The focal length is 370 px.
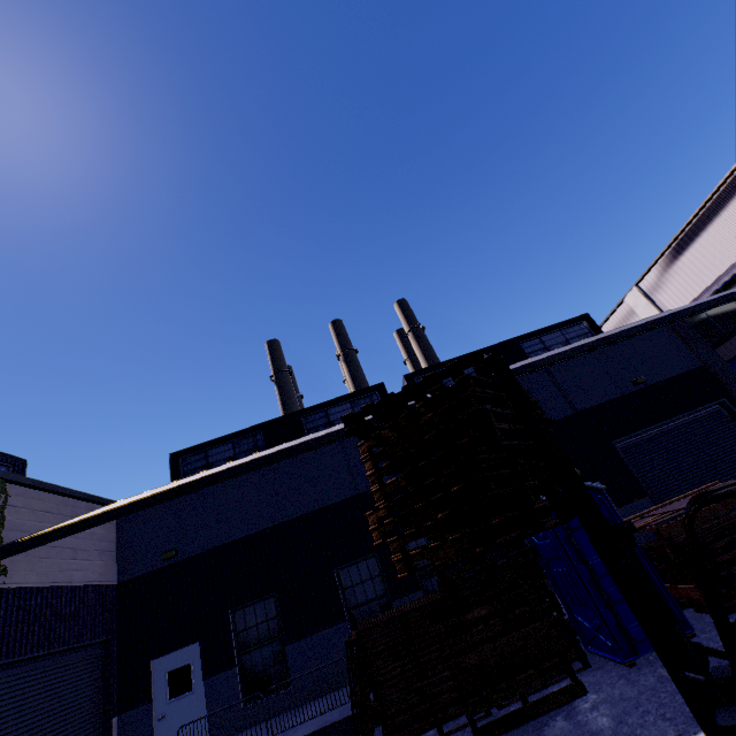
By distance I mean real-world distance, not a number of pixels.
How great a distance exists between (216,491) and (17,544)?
21.6ft

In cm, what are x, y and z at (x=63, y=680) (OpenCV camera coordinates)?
(-795, 816, 962)

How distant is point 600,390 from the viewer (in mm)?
14781

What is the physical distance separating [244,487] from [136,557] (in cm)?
411

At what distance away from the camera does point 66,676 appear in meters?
9.71

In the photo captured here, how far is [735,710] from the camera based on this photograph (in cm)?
295

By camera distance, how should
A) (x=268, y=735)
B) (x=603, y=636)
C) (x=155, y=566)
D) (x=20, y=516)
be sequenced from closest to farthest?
(x=603, y=636) < (x=268, y=735) < (x=20, y=516) < (x=155, y=566)

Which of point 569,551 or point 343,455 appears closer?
point 569,551

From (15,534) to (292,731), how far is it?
8.45 metres

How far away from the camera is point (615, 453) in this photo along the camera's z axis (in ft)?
44.4

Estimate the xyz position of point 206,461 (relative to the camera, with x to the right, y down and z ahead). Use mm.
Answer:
(-7656, 4441, 17438)

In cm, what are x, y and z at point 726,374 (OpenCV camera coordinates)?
(1424, 25, 1462)

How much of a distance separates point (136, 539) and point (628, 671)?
14.3m

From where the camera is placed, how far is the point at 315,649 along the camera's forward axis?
11172 mm

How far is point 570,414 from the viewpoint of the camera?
47.1 ft

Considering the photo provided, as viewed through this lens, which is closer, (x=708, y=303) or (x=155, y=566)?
(x=708, y=303)

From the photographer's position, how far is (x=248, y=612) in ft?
38.9

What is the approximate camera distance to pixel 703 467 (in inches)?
527

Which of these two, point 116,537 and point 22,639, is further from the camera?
point 116,537

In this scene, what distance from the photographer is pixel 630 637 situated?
648cm

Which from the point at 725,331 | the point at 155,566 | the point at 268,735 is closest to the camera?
the point at 268,735

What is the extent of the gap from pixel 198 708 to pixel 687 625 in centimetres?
1258

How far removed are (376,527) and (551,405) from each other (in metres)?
12.1
